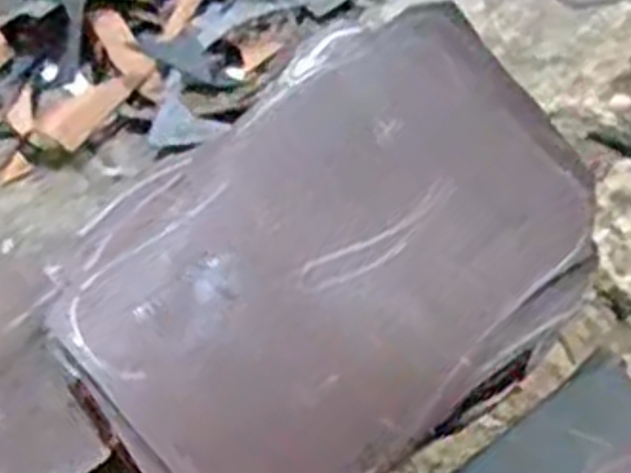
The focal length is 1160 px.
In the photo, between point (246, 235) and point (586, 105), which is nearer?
point (246, 235)

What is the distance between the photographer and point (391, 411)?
0.55 metres

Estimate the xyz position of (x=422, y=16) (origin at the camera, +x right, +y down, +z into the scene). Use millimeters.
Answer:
(57, -117, 629)

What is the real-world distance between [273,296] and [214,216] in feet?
0.17

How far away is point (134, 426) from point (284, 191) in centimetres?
14.0

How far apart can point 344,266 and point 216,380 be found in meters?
0.09

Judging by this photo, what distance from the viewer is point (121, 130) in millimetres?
702

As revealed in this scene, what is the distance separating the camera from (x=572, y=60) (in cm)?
68.8

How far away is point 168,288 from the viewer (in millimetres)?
564

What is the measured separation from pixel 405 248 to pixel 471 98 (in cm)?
9.3

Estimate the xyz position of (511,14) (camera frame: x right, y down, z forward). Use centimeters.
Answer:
(11.6, -13.2, 70.3)

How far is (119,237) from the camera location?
23.85 inches

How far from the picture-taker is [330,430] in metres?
0.55

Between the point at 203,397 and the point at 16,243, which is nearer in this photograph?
the point at 203,397

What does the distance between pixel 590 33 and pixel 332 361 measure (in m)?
0.27

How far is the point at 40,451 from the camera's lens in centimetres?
57.4

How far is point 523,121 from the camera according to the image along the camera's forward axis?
0.61 metres

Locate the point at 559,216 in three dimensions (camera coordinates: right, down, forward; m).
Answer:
(0.122, -0.010, 0.589)

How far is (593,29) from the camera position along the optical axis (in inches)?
27.45

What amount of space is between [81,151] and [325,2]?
0.18 meters

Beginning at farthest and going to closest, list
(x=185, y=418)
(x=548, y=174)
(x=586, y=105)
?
(x=586, y=105) → (x=548, y=174) → (x=185, y=418)

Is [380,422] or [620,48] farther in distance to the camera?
[620,48]

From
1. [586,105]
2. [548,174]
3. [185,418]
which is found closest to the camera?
[185,418]
